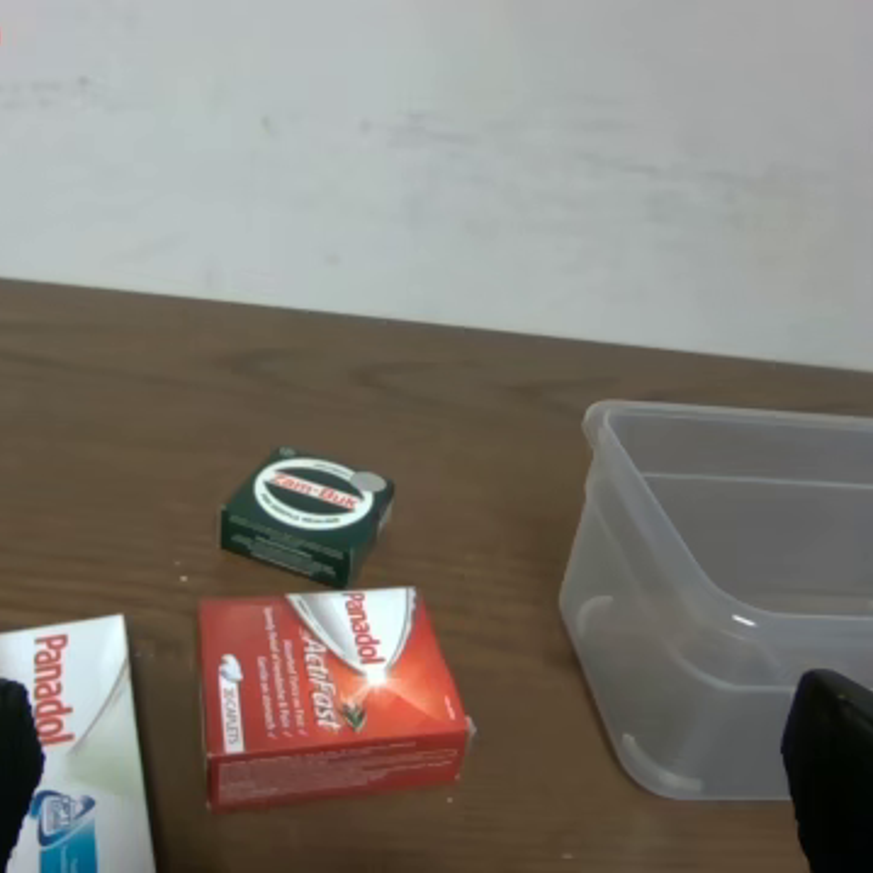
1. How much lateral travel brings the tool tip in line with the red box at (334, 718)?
1.9 centimetres to the left
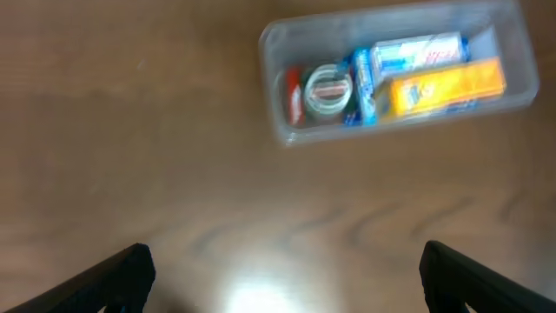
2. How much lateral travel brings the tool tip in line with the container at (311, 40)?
3.8 centimetres to the right
